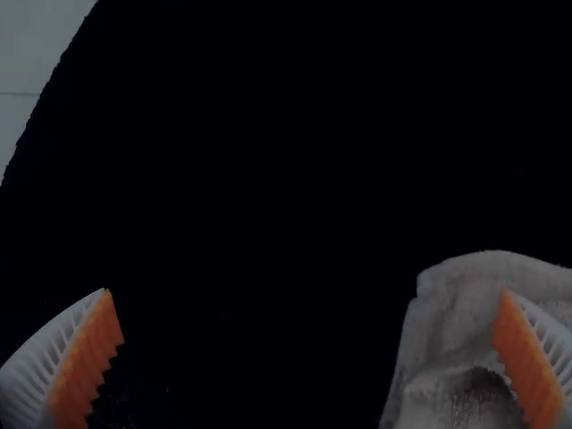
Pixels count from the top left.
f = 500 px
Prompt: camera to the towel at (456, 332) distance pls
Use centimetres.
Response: Roughly 22.0 cm from the viewpoint.

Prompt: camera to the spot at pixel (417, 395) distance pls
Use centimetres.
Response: Roughly 18.4 cm from the viewpoint.

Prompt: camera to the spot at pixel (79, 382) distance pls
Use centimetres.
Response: Roughly 9.7 cm from the viewpoint.

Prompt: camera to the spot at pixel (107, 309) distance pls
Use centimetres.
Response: Roughly 11.7 cm from the viewpoint.

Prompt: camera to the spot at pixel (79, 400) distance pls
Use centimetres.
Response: Roughly 9.6 cm from the viewpoint.

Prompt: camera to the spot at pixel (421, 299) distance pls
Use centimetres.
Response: Roughly 23.4 cm from the viewpoint.

